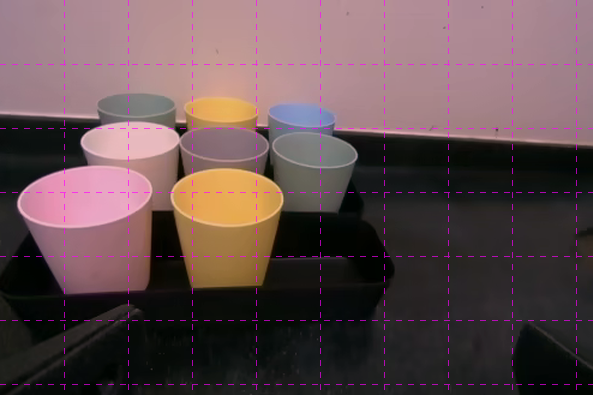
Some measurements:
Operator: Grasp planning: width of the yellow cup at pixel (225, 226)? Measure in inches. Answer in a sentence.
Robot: The yellow cup at pixel (225, 226) measures 2.4 inches across.
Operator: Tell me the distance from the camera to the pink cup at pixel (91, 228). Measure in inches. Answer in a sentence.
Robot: The z-distance from the camera to the pink cup at pixel (91, 228) is 8.7 inches.
